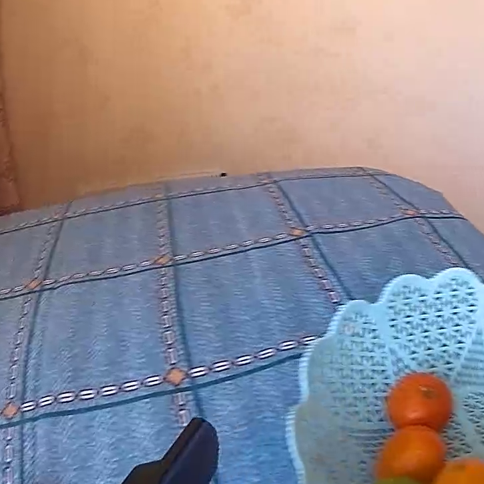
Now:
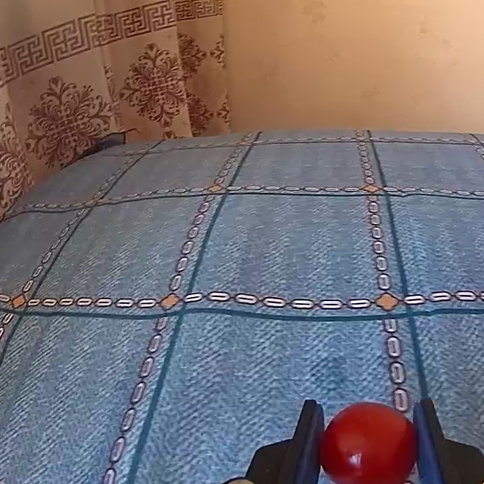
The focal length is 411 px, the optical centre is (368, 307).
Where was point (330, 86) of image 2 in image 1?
[101, 129]
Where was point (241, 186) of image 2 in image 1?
out of view
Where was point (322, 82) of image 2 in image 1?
[93, 126]
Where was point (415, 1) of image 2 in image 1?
[178, 29]
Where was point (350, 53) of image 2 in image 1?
[117, 93]
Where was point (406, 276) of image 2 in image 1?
[28, 382]
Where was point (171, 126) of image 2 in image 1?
out of view
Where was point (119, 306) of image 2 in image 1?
out of view
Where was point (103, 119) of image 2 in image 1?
out of view
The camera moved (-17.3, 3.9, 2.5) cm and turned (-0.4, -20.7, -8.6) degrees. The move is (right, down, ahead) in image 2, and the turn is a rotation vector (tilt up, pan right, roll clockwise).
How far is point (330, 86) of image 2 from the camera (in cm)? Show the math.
Same point in image 1: (101, 129)
Lens distortion: too large to triangulate
Depth ≈ 91.9 cm
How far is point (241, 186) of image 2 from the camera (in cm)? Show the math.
Same point in image 1: out of view, so can't triangulate
Depth ≈ 31.8 cm
